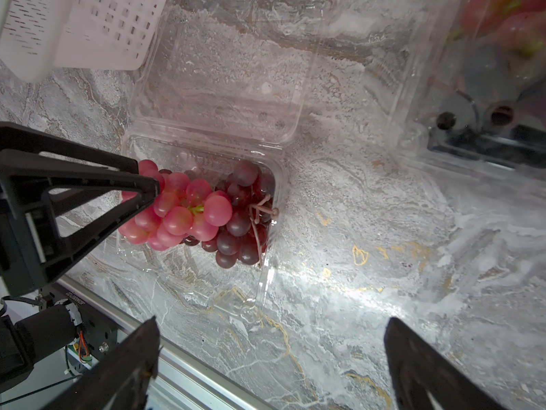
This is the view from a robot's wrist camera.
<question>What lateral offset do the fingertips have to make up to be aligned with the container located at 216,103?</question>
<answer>Left by 0.056 metres</answer>
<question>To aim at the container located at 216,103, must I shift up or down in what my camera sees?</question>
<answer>Up</answer>
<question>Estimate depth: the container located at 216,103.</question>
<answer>Approximately 0.241 metres</answer>
